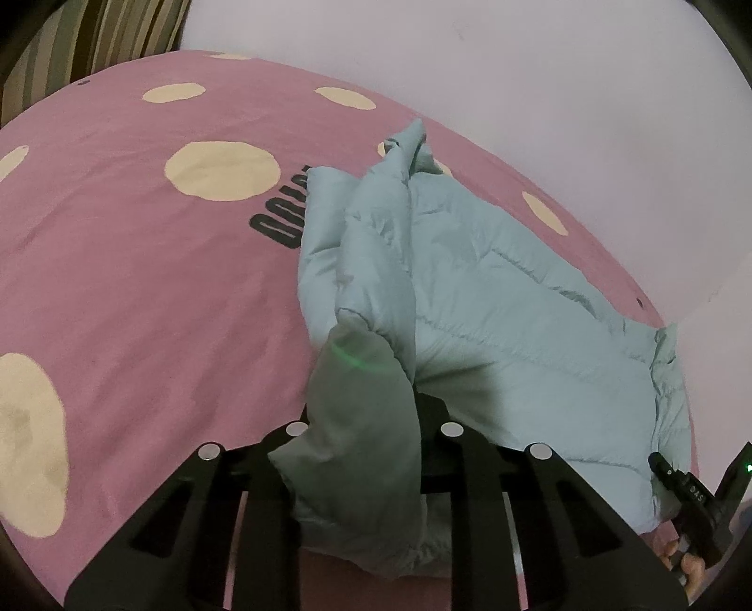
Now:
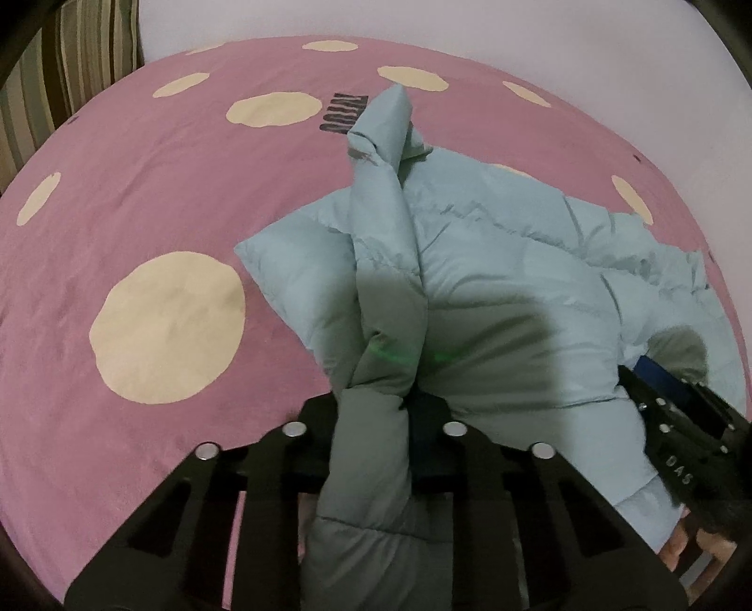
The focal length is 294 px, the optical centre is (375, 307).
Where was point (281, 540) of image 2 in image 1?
on the gripper
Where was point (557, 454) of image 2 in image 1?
on the gripper
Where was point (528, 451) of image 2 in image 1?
on the gripper
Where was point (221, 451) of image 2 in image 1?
on the gripper
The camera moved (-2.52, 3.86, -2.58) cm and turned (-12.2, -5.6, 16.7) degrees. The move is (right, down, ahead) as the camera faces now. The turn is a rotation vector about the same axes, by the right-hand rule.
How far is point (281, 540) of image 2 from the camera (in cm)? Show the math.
Same point in image 1: it moves with the camera, so can't triangulate
Depth by eye ≈ 4.1 cm
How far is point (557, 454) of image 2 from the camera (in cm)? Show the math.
Same point in image 1: it moves with the camera, so can't triangulate
Depth by eye ≈ 6.3 cm
